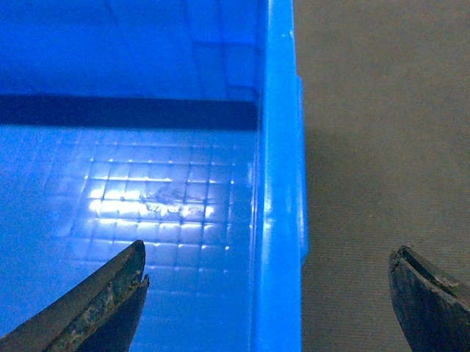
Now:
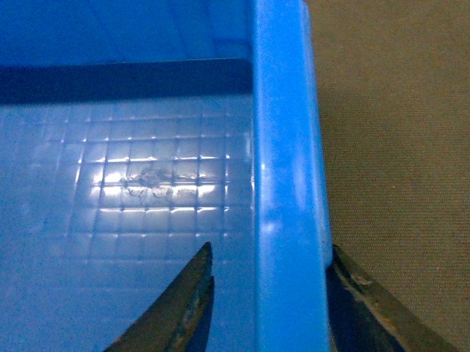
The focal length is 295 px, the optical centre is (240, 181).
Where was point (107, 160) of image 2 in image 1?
[129, 179]
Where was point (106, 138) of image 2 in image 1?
[130, 160]
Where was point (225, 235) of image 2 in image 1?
[227, 248]
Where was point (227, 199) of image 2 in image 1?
[230, 218]
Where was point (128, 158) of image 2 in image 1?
[148, 178]
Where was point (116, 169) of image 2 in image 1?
[136, 187]
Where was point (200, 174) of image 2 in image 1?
[208, 196]
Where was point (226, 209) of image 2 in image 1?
[229, 226]
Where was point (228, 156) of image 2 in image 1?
[232, 182]
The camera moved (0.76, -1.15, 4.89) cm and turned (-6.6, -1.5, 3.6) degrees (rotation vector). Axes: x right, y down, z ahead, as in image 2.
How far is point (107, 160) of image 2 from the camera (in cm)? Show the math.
In image 1: (129, 179)
Lens distortion: small
Without the rotation = (129, 179) rotated by (6.6, 1.5, -3.6) degrees = (136, 152)
Shift in x = 136 - 107 = 29 px
Pixels from centre = 136 - 240 = -104 px
Depth = (focal length · move right - pixels from centre · move ahead) / shift = (295 · 0.76 - (-104) · 4.89) / 29 = (224.2 - (-508.56)) / 29 = 732.76 / 29 = 25.3 cm
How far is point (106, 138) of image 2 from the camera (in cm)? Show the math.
In image 1: (130, 160)
Lens distortion: small
Without the rotation = (130, 160) rotated by (6.6, 1.5, -3.6) degrees = (135, 133)
Shift in x = 135 - 106 = 29 px
Pixels from centre = 135 - 240 = -105 px
Depth = (focal length · move right - pixels from centre · move ahead) / shift = (295 · 0.76 - (-105) · 4.89) / 29 = (224.2 - (-513.45)) / 29 = 737.65 / 29 = 25.4 cm
